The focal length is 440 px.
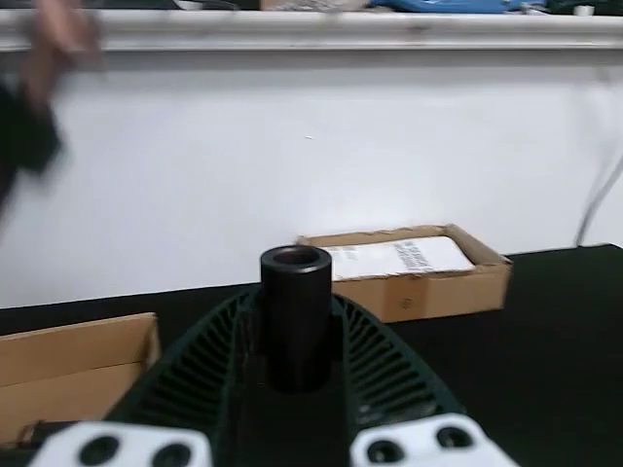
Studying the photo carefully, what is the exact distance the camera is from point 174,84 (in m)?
0.40

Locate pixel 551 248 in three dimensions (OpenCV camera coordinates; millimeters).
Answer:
(314, 28, 572)

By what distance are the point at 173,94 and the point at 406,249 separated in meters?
0.28

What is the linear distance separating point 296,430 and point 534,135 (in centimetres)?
42.1

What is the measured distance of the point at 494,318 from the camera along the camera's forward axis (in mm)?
422

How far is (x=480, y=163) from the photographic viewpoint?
1.667ft

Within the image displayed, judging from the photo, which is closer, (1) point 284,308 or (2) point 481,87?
(1) point 284,308

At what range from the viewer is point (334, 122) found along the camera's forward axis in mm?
450

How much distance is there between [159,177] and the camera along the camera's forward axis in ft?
1.41

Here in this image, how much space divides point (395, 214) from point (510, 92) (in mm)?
181

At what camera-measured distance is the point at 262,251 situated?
48.2 cm

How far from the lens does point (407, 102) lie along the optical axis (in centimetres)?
46.2

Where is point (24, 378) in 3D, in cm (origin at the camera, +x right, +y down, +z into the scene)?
(-22.0, 11.8, 34.2)

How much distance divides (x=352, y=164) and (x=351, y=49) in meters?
0.12

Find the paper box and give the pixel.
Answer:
(409, 268)

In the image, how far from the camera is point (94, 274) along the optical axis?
45.2cm

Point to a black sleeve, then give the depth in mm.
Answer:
(294,277), 115 mm

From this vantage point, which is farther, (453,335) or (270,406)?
(453,335)

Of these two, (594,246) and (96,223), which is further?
(594,246)
